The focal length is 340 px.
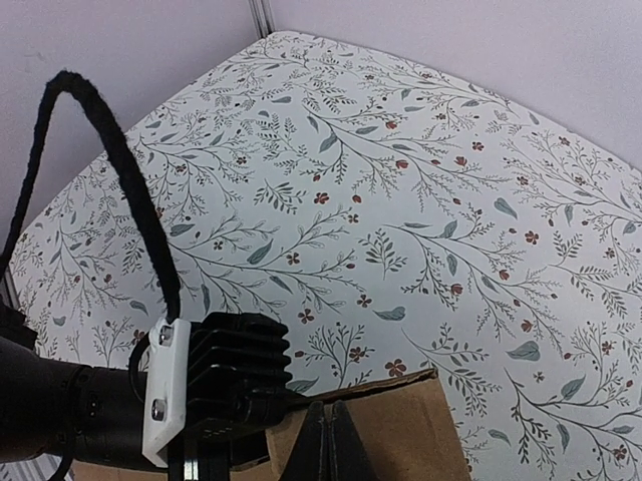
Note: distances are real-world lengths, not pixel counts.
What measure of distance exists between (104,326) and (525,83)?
642 mm

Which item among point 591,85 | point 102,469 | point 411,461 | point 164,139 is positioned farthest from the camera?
point 164,139

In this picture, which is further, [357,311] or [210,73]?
[210,73]

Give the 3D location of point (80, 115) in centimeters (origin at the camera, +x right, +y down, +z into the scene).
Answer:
(-42.5, -21.6, 47.0)

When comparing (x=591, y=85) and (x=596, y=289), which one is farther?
(x=591, y=85)

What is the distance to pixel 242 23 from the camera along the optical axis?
0.631 metres

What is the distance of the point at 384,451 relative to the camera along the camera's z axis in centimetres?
8.8

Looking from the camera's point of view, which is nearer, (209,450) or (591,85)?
(209,450)

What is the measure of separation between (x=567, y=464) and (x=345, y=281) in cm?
27.4

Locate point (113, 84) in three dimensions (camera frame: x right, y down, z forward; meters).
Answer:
(-0.375, -0.276, 0.492)

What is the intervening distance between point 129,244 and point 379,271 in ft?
0.981

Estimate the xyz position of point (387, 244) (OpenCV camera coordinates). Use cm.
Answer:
(6.5, 0.5, 33.7)

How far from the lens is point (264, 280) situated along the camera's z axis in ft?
1.089

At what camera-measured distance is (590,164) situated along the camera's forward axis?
36.0 centimetres

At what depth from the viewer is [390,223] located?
34.9cm

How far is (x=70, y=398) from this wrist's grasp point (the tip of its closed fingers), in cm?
13.1

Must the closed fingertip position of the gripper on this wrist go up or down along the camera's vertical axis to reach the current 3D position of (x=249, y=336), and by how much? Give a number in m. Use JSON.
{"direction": "up", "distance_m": 0.025}

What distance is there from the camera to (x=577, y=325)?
261mm

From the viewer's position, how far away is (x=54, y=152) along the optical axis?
46.1 cm

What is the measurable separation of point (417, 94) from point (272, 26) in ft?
1.371

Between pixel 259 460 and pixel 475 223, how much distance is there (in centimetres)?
30.3

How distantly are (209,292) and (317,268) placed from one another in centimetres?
11.3

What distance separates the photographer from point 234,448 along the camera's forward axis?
0.127m

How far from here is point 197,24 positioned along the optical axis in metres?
0.553

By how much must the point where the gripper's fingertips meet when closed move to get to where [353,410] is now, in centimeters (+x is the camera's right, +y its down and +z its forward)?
(0.8, 0.0, 0.2)

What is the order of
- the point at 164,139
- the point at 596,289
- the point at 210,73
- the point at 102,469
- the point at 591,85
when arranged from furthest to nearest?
1. the point at 210,73
2. the point at 164,139
3. the point at 591,85
4. the point at 596,289
5. the point at 102,469

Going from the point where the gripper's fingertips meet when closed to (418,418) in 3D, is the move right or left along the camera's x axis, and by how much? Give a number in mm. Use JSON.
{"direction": "right", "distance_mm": 29}
